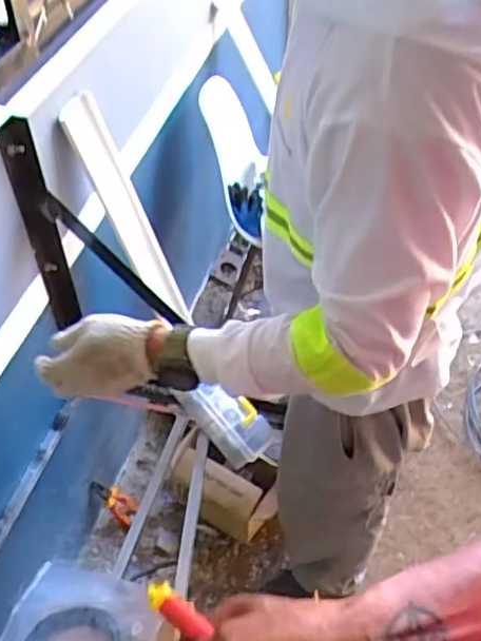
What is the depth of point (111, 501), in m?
1.643
